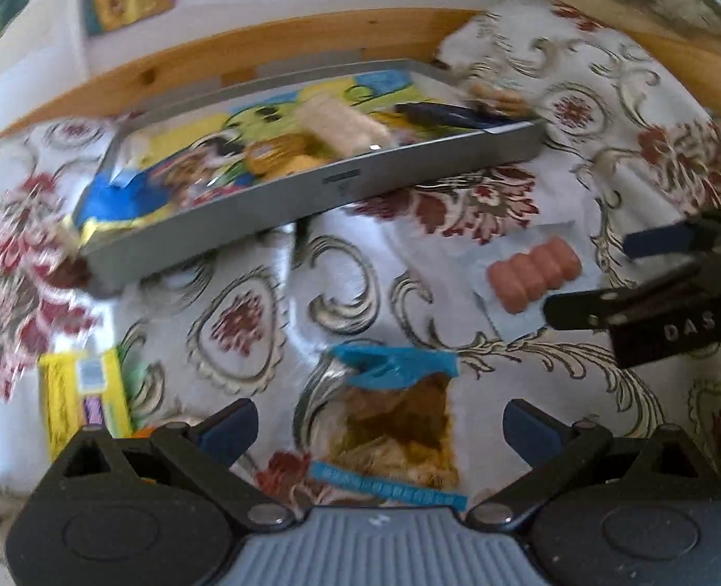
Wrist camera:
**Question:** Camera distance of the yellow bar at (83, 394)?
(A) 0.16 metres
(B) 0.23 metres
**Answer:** A

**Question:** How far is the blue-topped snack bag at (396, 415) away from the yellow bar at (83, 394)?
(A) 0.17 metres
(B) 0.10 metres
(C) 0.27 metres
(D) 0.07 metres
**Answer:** A

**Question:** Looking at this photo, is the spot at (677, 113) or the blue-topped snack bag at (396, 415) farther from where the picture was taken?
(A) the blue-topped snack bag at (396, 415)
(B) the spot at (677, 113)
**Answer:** B

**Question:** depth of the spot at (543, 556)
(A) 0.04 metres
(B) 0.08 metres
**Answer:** A

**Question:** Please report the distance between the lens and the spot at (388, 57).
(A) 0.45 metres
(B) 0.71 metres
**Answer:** A

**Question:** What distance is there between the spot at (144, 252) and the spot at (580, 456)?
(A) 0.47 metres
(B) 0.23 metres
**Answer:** B

